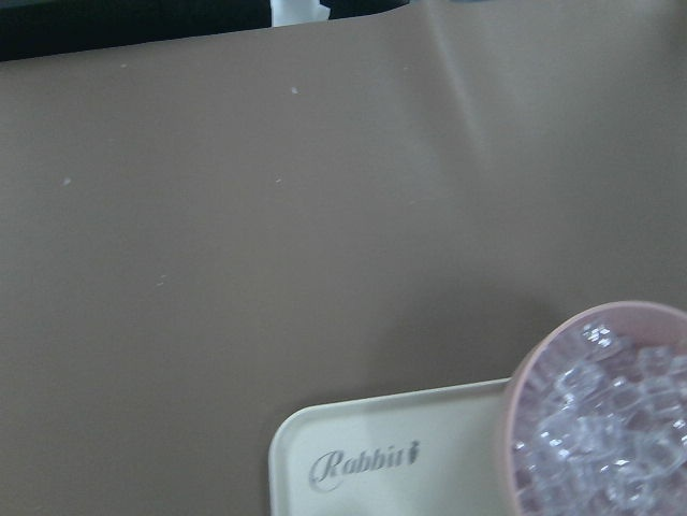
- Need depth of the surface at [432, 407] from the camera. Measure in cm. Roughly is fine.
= 41
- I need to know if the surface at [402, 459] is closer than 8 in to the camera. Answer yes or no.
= no
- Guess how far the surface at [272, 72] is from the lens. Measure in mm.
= 485
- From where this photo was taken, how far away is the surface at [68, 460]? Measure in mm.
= 370
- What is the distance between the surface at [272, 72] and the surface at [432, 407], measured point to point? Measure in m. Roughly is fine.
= 0.34
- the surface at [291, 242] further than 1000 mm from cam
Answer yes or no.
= no
